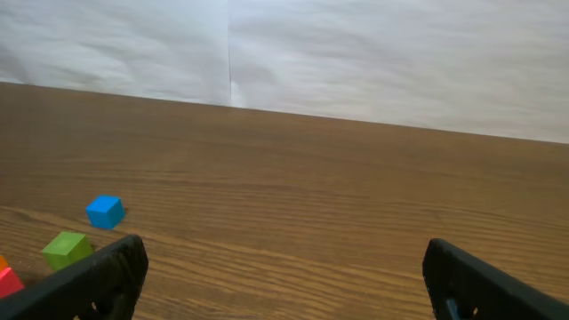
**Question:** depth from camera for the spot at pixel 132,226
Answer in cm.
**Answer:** Looks like 34.0 centimetres.

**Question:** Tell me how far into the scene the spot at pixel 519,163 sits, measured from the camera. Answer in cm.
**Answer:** Its depth is about 50.6 centimetres.

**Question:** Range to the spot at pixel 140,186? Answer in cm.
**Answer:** I'd say 40.4 centimetres.

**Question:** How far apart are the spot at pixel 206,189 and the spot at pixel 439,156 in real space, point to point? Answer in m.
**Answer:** About 0.402 metres, straight-line.

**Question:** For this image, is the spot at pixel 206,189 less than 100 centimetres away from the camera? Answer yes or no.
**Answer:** yes

